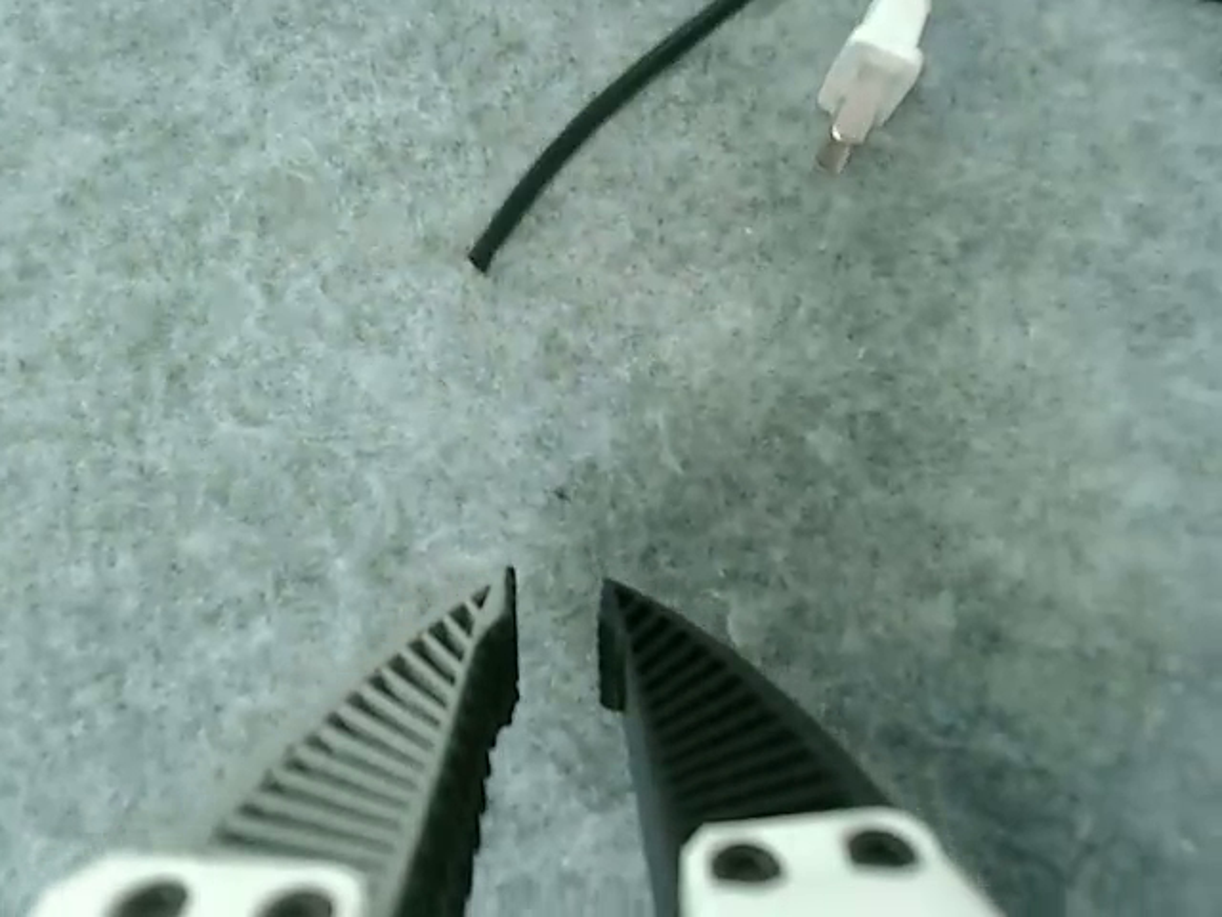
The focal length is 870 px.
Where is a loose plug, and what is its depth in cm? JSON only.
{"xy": [871, 62], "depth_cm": 14.2}
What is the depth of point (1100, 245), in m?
0.149
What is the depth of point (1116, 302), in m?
0.146
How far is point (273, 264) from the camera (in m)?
0.161
